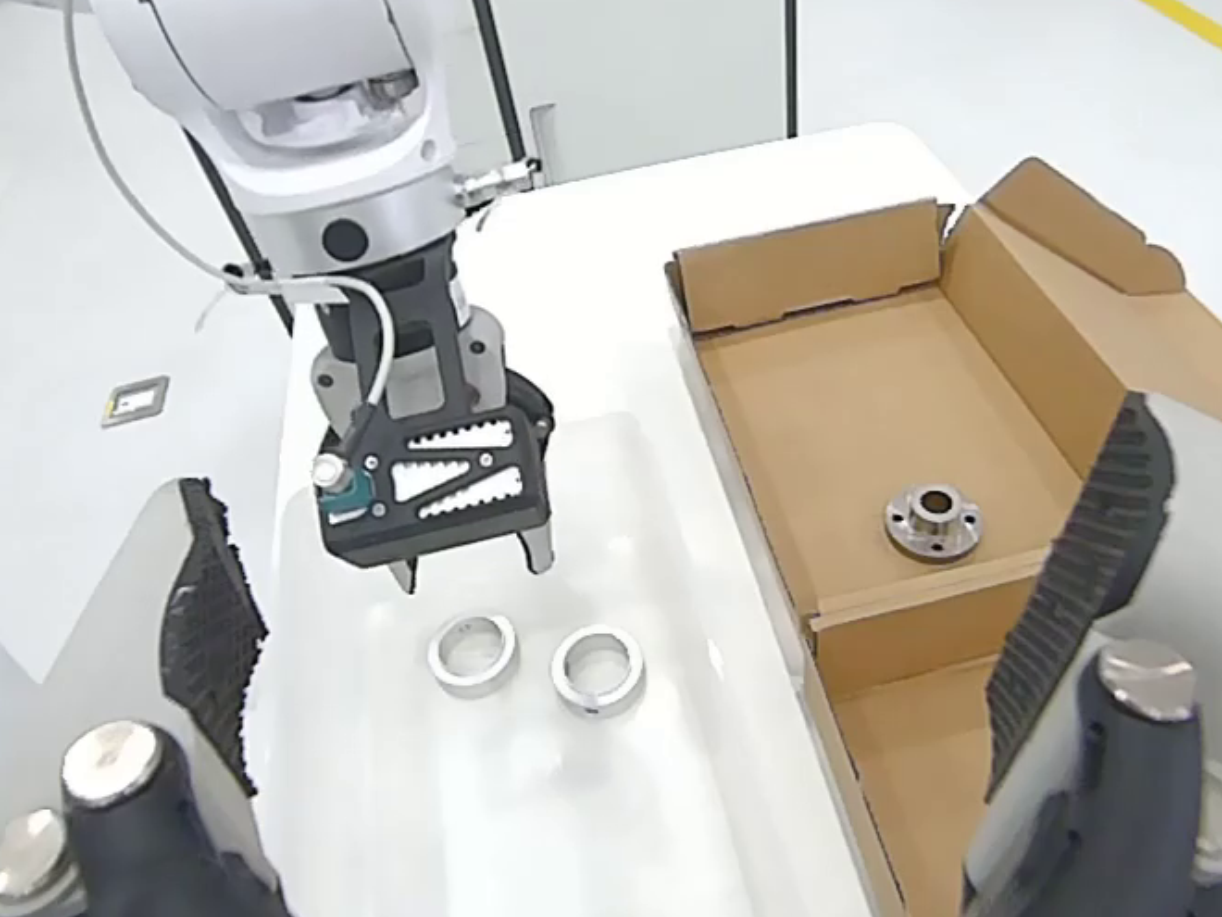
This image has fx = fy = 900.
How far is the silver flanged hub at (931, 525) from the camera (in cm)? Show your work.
Physical size ≈ 5.8 cm
Edge pixels: (885, 525), (982, 525)
Apparent size = 982 - 885 = 97 px
Distance from the camera = focal length · physical size / apparent size = 900 · 5.8 / 97 = 53.8 cm
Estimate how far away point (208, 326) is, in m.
1.907
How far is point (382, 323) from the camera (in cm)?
32.0
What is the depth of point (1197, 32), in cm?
238.5
